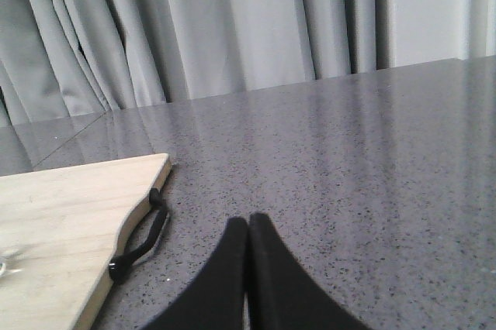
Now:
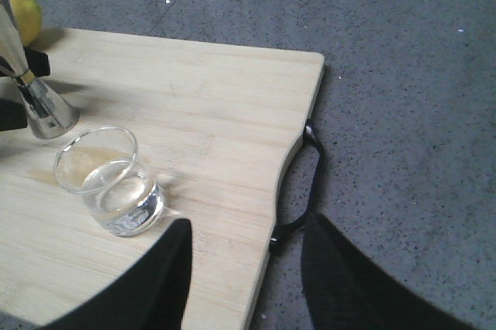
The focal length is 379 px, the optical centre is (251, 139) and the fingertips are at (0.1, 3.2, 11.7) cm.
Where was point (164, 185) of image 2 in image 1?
[9, 256]
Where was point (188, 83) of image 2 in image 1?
[46, 192]
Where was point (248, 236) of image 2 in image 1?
[87, 265]
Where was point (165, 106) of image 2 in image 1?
[22, 209]
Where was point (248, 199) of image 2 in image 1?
[91, 243]
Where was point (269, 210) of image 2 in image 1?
[111, 244]
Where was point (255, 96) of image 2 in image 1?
[108, 185]
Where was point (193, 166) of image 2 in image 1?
[41, 237]
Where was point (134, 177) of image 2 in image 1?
out of view
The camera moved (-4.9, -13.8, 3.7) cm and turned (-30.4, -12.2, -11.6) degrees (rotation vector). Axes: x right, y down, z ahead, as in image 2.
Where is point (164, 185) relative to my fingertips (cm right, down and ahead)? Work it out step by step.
Match in image 1: (9, 256)
Lens distortion: small
Corrected for the turn = (9, 256) rotated by (30.4, 12.2, 11.6) degrees = (112, 10)
Disparity in y = 10 - 185 = -175 px
Pixels from centre = 10 - 139 = -129 px
Depth = (focal length × move down - pixels from centre × move ahead) / disparity = (379 × (-13.8) - (-129) × 3.7) / (-175) = (-5230.2 - (-477.3)) / (-175) = -4752.9 / (-175) = 27.2 cm
Right of the camera = (x - centre x) × depth / focal length = (164 - 251) × 27.2 / 379 = -6.2 cm
Down from the camera = (y - centre y) × depth / focal length = (185 - 139) × 27.2 / 379 = 3.3 cm
Offset = (right, down, depth) - fingertips = (-6.2, 3.3, 27.2) - (0.1, 3.2, 11.7) = (-6.3, 0.1, 15.5) cm
Between the fingers? no
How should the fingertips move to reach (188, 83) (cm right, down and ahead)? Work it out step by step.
Match in image 1: (46, 192)
Lens distortion: small
Corrected for the turn = (46, 192) rotated by (30.4, 12.2, 11.6) degrees = (142, -49)
Disparity in y = -49 - 83 = -132 px
Pixels from centre = -49 - 139 = -188 px
Depth = (focal length × move down - pixels from centre × move ahead) / disparity = (379 × (-13.8) - (-188) × 3.7) / (-132) = (-5230.2 - (-695.6)) / (-132) = -4534.6 / (-132) = 34.4 cm
Right of the camera = (x - centre x) × depth / focal length = (188 - 251) × 34.4 / 379 = -5.7 cm
Down from the camera = (y - centre y) × depth / focal length = (83 - 139) × 34.4 / 379 = -5.1 cm
Offset = (right, down, depth) - fingertips = (-5.7, -5.1, 34.4) - (0.1, 3.2, 11.7) = (-5.8, -8.3, 22.7) cm
Between the fingers? no
